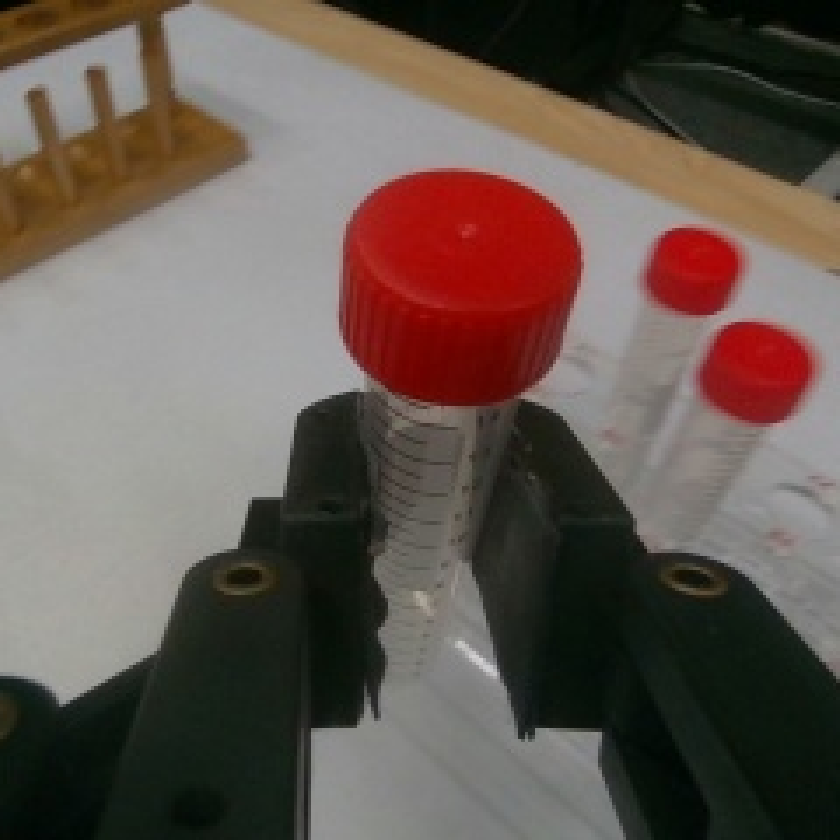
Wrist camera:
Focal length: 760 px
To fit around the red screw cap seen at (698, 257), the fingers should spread 1.9 centimeters.
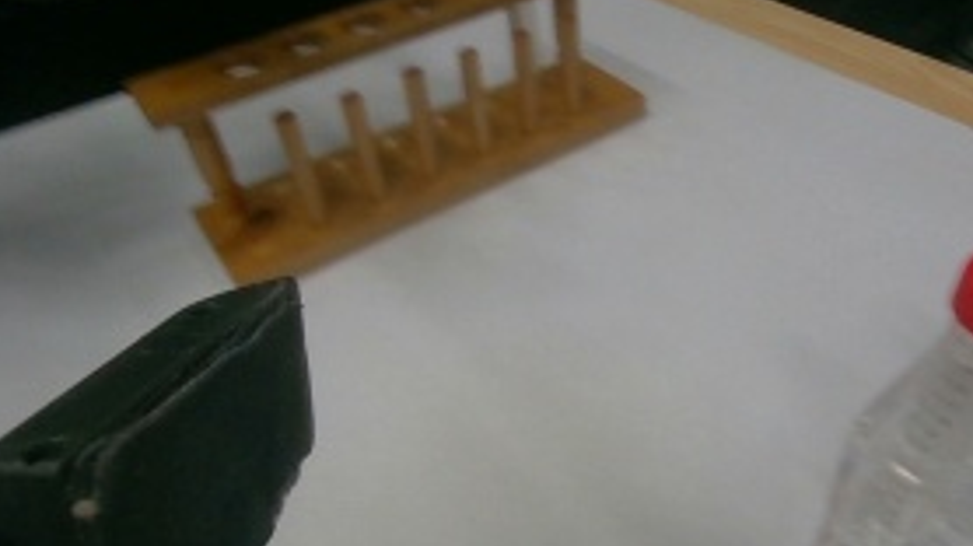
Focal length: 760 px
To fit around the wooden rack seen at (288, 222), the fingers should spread 10.4 centimeters.
